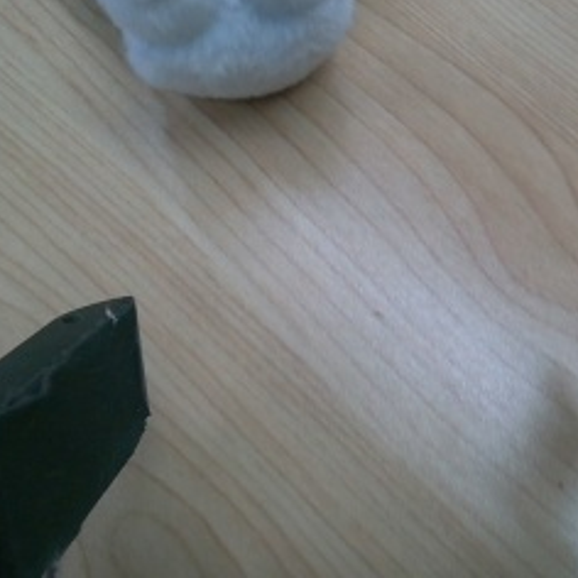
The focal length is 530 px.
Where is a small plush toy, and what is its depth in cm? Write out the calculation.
Position in the image: (219, 45)
Endpoints: (126, 44), (336, 44)
Apparent span = 336 − 126 = 210 px
Actual span ≈ 4.7 cm
Depth = focal length × actual span / apparent span = 530 × 4.7 / 210 = 11.9 cm
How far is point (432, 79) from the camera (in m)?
0.144
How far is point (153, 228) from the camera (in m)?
0.128
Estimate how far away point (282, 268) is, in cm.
12.5
